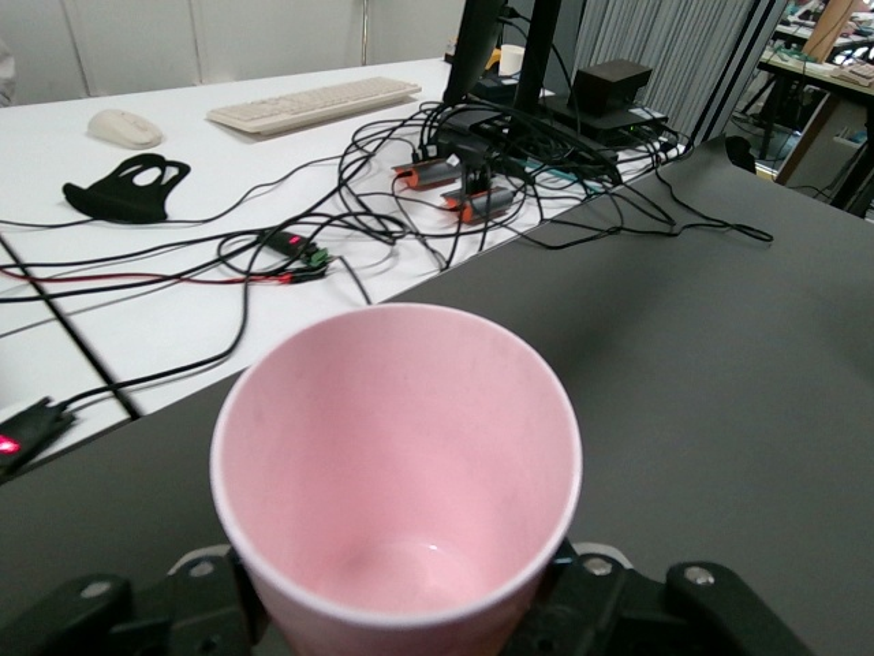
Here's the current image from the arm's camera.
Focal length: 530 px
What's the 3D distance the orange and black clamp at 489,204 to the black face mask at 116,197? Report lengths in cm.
Best guess: 48.5 cm.
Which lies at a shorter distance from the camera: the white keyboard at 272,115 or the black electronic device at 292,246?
The black electronic device is the nearer one.
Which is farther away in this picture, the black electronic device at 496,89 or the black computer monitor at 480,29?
The black electronic device is further away.
